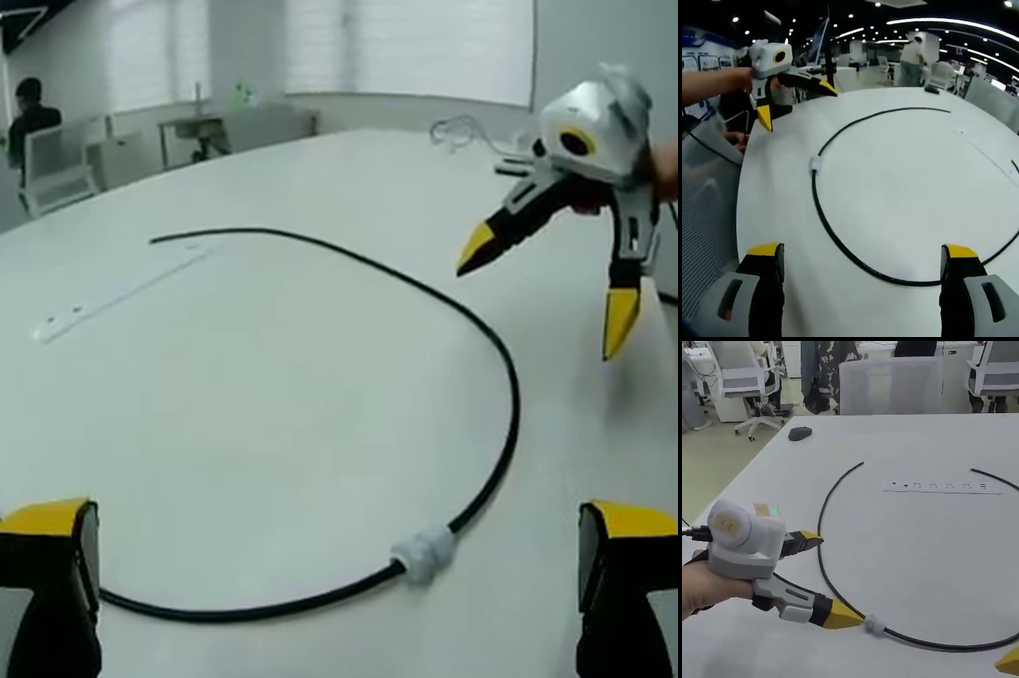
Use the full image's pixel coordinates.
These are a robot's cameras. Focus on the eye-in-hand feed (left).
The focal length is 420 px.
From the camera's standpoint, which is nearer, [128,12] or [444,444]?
[444,444]

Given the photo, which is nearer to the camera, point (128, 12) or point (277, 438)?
point (277, 438)

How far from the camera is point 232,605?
0.171 metres

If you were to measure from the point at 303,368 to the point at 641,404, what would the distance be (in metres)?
0.282

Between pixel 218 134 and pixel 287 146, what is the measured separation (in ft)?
5.187

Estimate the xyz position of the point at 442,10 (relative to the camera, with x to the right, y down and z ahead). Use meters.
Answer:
(0.583, -1.823, 1.773)

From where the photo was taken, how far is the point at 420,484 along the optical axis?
23.6 centimetres

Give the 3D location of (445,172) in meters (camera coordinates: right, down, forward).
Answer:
(0.278, -0.428, 1.000)

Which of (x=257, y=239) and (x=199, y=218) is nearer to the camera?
(x=257, y=239)

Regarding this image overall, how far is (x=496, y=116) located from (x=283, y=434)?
2308mm

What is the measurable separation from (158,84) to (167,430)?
385.4 cm

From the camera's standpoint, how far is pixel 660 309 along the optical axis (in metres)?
0.409

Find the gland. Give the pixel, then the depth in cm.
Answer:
(422, 551), 18.4 cm

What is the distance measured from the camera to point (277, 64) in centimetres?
243.0

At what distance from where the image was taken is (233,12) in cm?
233.7

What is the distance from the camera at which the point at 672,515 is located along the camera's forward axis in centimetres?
18.9

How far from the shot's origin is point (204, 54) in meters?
2.635

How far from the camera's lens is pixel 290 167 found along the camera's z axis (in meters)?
1.031
